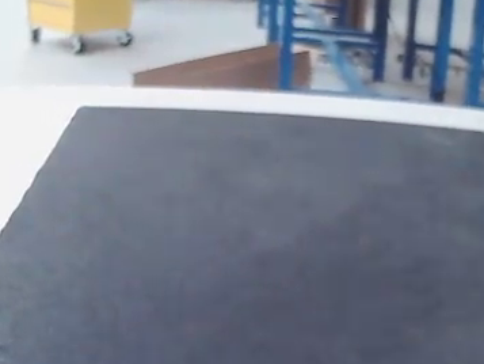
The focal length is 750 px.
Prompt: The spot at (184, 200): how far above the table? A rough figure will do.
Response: Its height is 0 mm.

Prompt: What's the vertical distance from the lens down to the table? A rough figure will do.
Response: It's 273 mm up.

